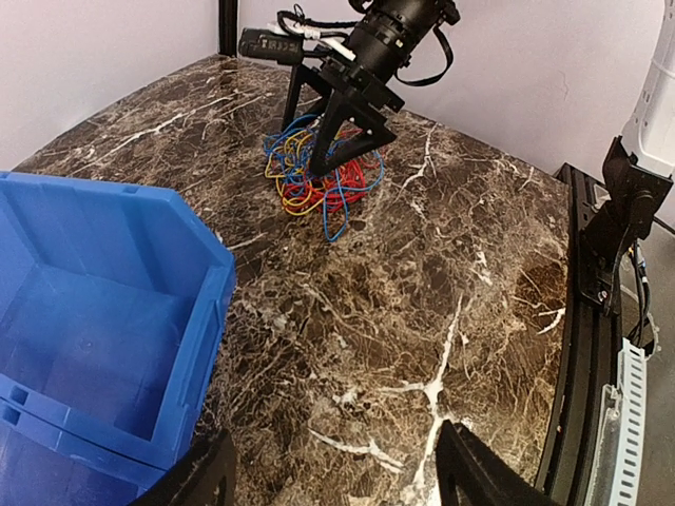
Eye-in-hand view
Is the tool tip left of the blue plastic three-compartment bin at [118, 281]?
no

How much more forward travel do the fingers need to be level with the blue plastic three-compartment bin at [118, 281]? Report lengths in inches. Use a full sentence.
The gripper's remaining advance to be level with the blue plastic three-compartment bin at [118, 281] is 7.2 inches.

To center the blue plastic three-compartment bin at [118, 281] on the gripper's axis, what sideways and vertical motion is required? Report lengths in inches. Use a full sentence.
The gripper should go 7.4 inches to the left and 1.9 inches down.

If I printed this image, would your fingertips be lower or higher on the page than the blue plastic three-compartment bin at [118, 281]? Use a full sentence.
The fingertips are lower in the image.

